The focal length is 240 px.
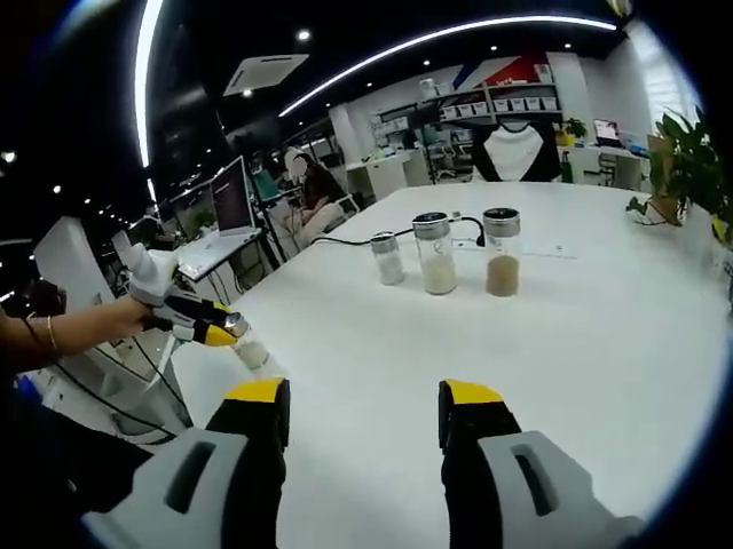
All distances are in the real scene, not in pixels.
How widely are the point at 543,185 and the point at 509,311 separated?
73.5cm

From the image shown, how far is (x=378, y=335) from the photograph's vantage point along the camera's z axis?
33.8 cm

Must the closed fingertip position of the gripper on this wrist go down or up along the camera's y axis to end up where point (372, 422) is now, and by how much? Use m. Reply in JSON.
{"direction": "down", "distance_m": 0.102}

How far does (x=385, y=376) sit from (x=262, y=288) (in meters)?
0.448

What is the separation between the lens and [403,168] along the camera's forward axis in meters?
3.490

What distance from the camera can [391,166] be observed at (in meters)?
3.265

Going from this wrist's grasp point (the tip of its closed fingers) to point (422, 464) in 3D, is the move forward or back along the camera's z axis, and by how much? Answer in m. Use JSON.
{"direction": "forward", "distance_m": 0.037}

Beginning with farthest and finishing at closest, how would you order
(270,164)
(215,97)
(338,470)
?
(215,97) > (270,164) > (338,470)

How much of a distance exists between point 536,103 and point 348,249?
184.21 inches

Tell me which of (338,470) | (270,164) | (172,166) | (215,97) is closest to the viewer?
(338,470)

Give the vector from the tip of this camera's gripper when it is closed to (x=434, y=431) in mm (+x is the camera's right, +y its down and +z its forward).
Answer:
(58, 98, 63)

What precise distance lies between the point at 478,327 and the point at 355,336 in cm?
17.6

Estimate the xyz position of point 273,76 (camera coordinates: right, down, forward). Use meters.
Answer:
(-1.236, -2.715, 2.293)

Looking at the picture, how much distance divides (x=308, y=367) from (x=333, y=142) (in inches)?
241.84

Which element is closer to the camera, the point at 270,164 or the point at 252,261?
the point at 270,164

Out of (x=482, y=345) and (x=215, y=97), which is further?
(x=215, y=97)

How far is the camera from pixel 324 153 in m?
5.473

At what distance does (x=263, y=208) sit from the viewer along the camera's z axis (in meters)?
1.797

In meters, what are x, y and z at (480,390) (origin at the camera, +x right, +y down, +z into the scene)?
(0.052, 0.052, 0.089)

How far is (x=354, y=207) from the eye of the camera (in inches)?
94.61

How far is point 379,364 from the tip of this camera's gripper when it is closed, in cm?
17.5

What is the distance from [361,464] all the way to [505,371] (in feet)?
0.595

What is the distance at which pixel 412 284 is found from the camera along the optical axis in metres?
0.422

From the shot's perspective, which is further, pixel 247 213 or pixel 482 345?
pixel 247 213

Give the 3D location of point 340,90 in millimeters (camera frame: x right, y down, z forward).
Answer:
(-538, -4336, 4485)

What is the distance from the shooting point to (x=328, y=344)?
351mm

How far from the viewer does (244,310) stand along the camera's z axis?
1.725 ft
